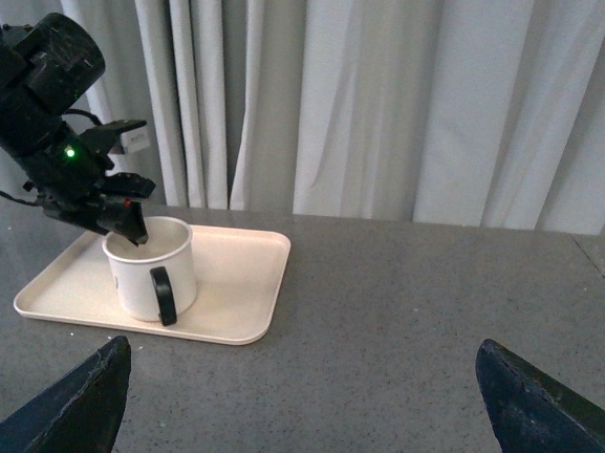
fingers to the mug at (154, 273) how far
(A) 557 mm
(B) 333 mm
(B)
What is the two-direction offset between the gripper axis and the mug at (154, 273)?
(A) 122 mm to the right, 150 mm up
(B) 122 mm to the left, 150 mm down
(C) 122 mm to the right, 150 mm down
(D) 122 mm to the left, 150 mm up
(B)
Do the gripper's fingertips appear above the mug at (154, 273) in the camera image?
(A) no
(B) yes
(A)
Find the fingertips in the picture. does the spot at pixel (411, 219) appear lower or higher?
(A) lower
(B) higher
(B)
